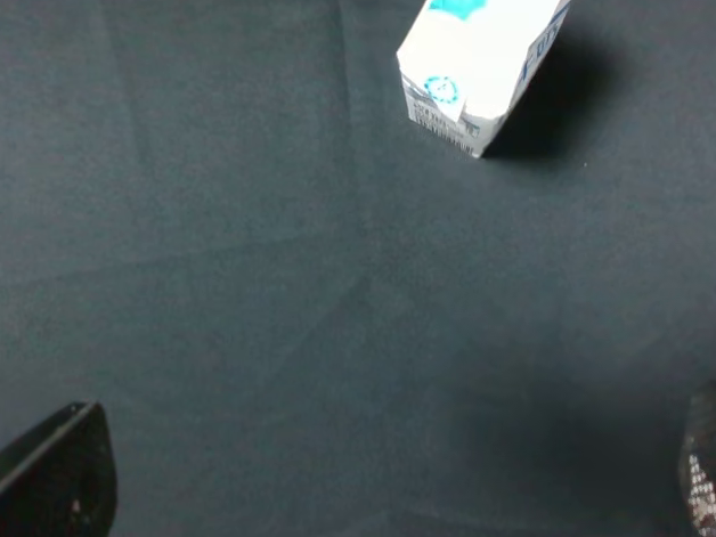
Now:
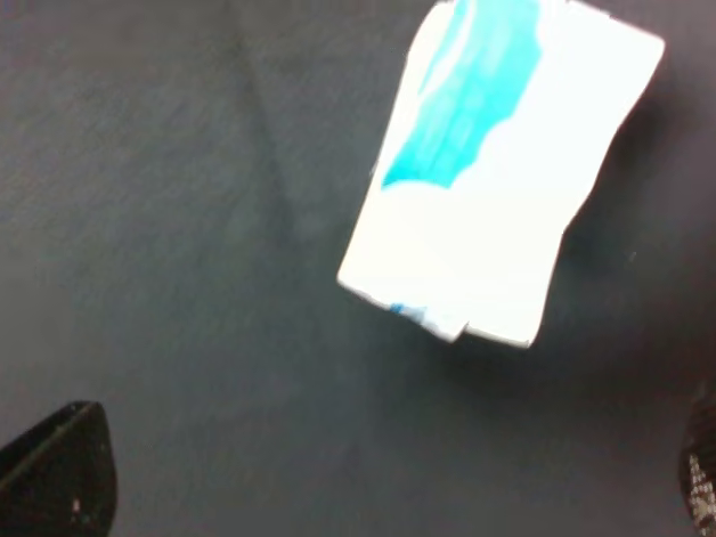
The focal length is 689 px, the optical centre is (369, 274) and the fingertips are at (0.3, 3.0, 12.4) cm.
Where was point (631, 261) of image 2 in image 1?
[583, 167]
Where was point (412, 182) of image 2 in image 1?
[444, 13]
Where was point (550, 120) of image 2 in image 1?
out of view
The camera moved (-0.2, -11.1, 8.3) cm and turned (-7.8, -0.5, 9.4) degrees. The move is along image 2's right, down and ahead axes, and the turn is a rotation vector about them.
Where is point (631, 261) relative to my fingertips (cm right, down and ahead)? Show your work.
In image 1: (583, 167)
Lens distortion: small
With the camera's turn undone = (583, 167) rotated by (7.8, 0.5, -9.4) degrees = (568, 32)
Shift in y = 32 - 261 = -229 px
Pixels from centre = 32 - 274 = -242 px
Depth = (focal length · move down - pixels from centre · move ahead) / shift = (689 · (-11.1) - (-242) · 8.3) / (-229) = (-7647.9 - (-2008.6)) / (-229) = -5639.3 / (-229) = 24.6 cm
Right of the camera = (x - centre x) · depth / focal length = (631 - 369) · 24.6 / 689 = 9.4 cm
Down from the camera = (y - centre y) · depth / focal length = (261 - 274) · 24.6 / 689 = -0.5 cm
From the fingertips = (right, down, depth) - fingertips = (9.4, -0.5, 24.6) - (0.3, 3.0, 12.4) = (9.1, -3.5, 12.2) cm
Between the fingers? no
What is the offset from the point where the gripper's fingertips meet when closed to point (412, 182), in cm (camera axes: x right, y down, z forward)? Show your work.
In image 1: (444, 13)
Lens distortion: small
With the camera's turn undone = (444, 13) rotated by (7.8, 0.5, -9.4) degrees = (401, -111)
Shift in y = -111 - 182 = -293 px
Pixels from centre = -111 - 274 = -385 px
Depth = (focal length · move down - pixels from centre · move ahead) / shift = (689 · (-11.1) - (-385) · 8.3) / (-293) = (-7647.9 - (-3195.5)) / (-293) = -4452.4 / (-293) = 15.2 cm
Right of the camera = (x - centre x) · depth / focal length = (412 - 369) · 15.2 / 689 = 0.9 cm
Down from the camera = (y - centre y) · depth / focal length = (182 - 274) · 15.2 / 689 = -2.0 cm
From the fingertips = (right, down, depth) - fingertips = (0.9, -2.0, 15.2) - (0.3, 3.0, 12.4) = (0.6, -5.0, 2.8) cm
Between the fingers? no
